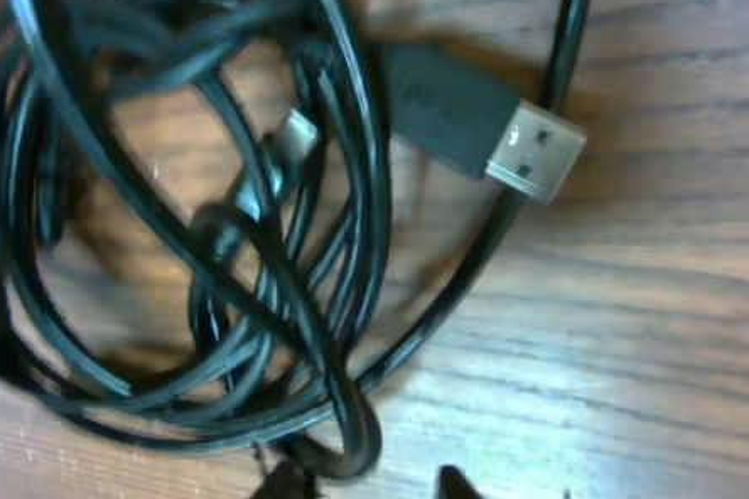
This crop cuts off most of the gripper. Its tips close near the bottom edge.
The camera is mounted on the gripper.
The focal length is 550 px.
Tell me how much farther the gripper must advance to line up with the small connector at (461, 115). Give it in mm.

roughly 26 mm

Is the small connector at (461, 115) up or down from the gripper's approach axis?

up

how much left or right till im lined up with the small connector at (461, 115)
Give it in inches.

right by 0.5 in

